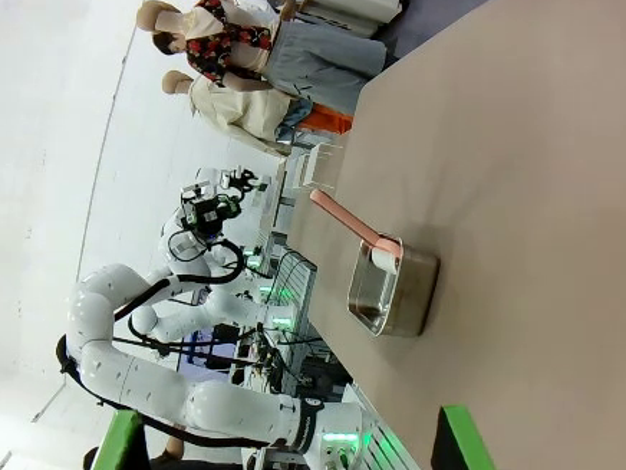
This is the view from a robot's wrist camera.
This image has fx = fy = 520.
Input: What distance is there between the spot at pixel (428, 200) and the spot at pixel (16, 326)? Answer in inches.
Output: About 182.3 in apart.
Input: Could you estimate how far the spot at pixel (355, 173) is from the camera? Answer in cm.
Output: About 114.4 cm.
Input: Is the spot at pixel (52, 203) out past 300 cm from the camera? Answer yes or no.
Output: yes
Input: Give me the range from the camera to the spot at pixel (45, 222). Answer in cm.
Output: Its depth is about 424.9 cm.
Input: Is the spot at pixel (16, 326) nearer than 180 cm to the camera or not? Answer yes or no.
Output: no
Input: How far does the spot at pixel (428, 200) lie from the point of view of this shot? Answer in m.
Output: That's 0.717 m.
